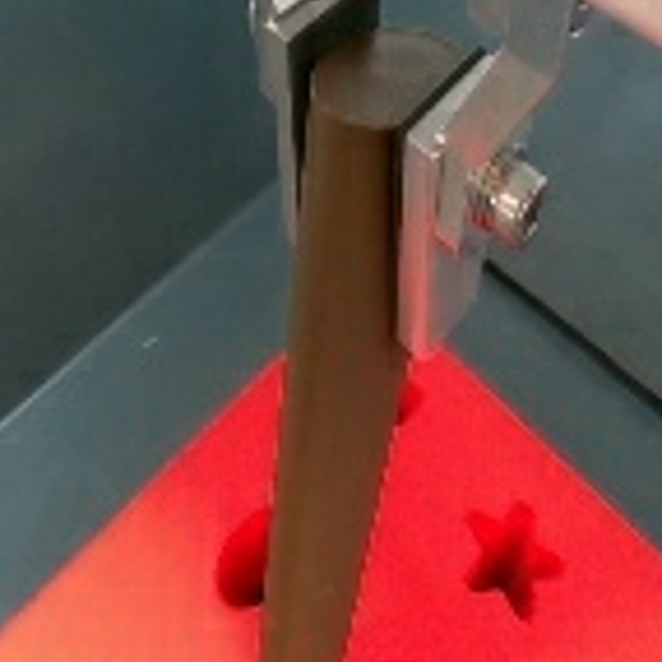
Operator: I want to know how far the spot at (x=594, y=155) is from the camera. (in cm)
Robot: 38 centimetres
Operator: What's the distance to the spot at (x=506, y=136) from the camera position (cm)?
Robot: 11 centimetres
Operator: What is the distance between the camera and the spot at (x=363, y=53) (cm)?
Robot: 13 centimetres
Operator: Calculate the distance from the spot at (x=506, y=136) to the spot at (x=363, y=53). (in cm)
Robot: 3 centimetres
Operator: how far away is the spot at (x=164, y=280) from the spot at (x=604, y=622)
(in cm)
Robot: 26 centimetres
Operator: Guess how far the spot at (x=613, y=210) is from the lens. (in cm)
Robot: 37 centimetres
